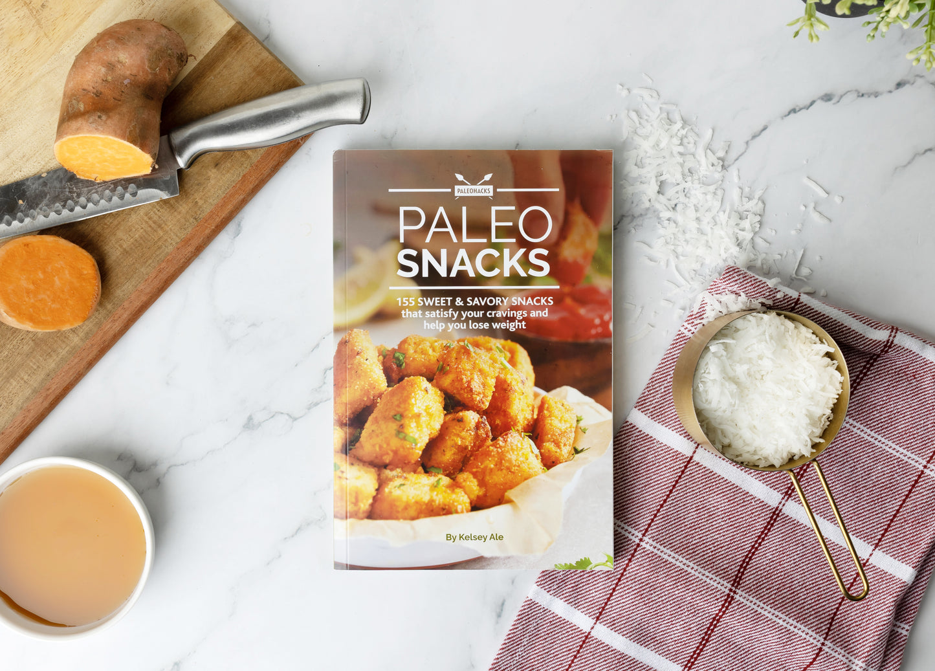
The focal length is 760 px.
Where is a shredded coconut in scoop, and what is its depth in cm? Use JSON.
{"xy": [765, 389], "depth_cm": 39.5}
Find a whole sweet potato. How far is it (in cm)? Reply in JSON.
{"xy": [117, 99], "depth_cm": 38.5}
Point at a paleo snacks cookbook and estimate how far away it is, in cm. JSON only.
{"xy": [472, 358], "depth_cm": 42.4}
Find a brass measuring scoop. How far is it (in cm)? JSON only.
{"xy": [818, 448], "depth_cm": 39.3}
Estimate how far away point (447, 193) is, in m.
0.426
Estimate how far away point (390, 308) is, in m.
0.426
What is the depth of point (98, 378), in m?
0.435
